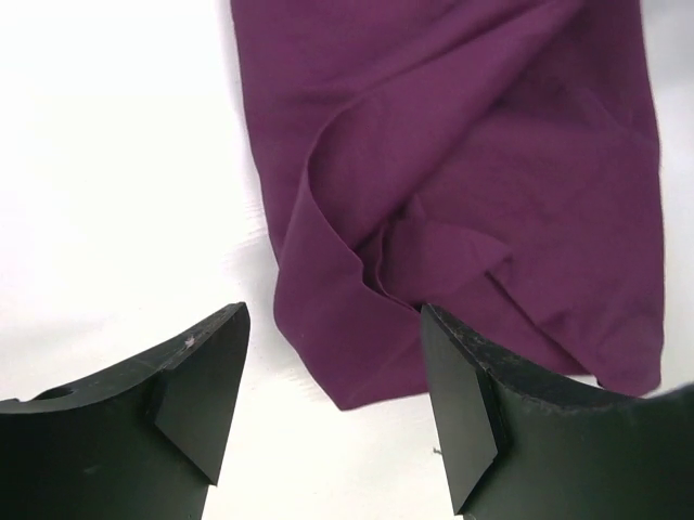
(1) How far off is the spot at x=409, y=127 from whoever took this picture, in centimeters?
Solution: About 24.4 cm.
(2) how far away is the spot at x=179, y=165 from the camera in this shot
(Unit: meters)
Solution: It's 0.292 m away.
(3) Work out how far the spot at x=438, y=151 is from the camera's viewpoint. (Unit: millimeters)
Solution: About 248 mm.
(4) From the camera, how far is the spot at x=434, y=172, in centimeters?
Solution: Its depth is about 26.8 cm.
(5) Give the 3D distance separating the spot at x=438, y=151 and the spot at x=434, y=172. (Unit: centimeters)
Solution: That's roughly 2.1 cm.
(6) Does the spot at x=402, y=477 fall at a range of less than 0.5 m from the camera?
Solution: yes
